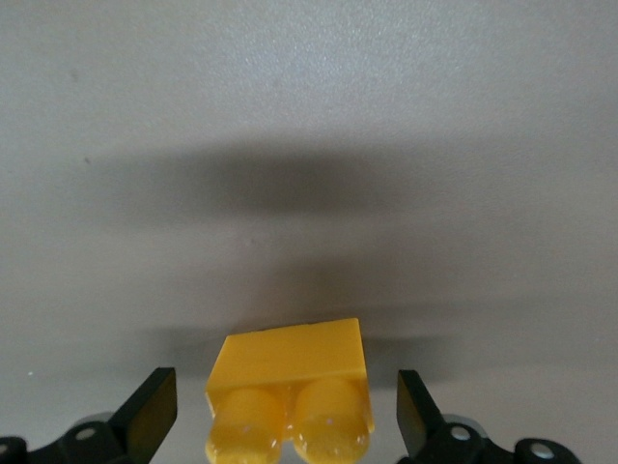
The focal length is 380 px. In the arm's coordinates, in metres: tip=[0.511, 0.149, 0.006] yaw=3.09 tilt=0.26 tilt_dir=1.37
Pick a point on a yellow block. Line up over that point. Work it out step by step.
Yellow block: pixel (282, 384)
Going straight down, the gripper lands at: (288, 377)
Offset right in the image ≈ 0.000 m
Offset up in the image ≈ 0.015 m
Image right, in the arm's axes = (cos(yaw), sin(yaw)) = (cos(3.09), sin(3.09)) = (-0.999, 0.052)
Image up, in the arm's axes = (-sin(yaw), cos(yaw)) = (-0.052, -0.999)
Move = offset right * image right + offset up * image up = 0.000 * (-0.999, 0.052) + 0.015 * (-0.052, -0.999) = (-0.001, -0.015) m
Target = tip + move = (0.511, 0.149) + (-0.001, -0.015) = (0.510, 0.134) m
Distance to move = sqrt((-0.001)^2 + (-0.015)^2) = 0.015 m
Lined up before the move (within 0.02 m)? 0.015 < 0.02, so yes
